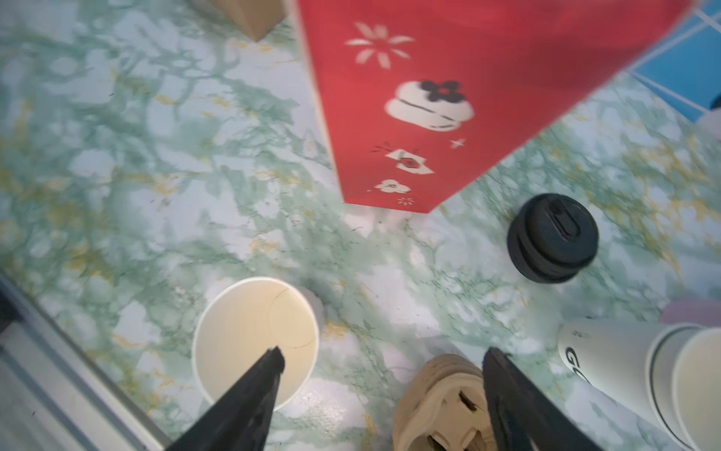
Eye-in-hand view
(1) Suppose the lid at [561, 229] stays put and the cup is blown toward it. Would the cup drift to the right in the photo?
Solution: no
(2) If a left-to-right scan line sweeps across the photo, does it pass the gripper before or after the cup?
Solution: before
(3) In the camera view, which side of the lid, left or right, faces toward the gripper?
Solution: left
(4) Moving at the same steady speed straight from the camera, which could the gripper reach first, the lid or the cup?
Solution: the cup
